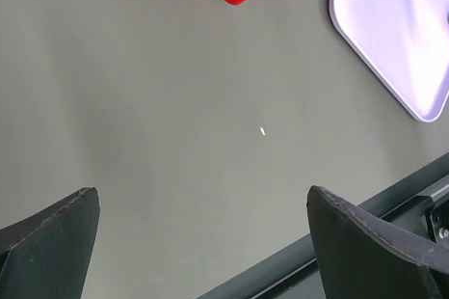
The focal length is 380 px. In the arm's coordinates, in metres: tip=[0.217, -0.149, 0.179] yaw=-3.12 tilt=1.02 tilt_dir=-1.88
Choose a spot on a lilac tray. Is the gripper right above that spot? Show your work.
Lilac tray: pixel (394, 0)
Spot straight below the gripper: (108, 186)
Offset right in the image ≈ 0.342 m
Offset up in the image ≈ 0.217 m
Image right, in the arm's axes = (cos(yaw), sin(yaw)) = (cos(-3.12), sin(-3.12)) = (-1.000, -0.022)
Image up, in the arm's axes = (-sin(yaw), cos(yaw)) = (0.022, -1.000)
Move = offset right × image right + offset up × image up = 0.342 × (-1.000, -0.022) + 0.217 × (0.022, -1.000) = (-0.337, -0.225) m
Target = tip + move = (0.217, -0.149) + (-0.337, -0.225) = (-0.120, -0.374) m
Distance to move = √((-0.337)² + (-0.225)²) = 0.405 m
Lined up (within 0.02 m)? 0.405 ≥ 0.02, so no
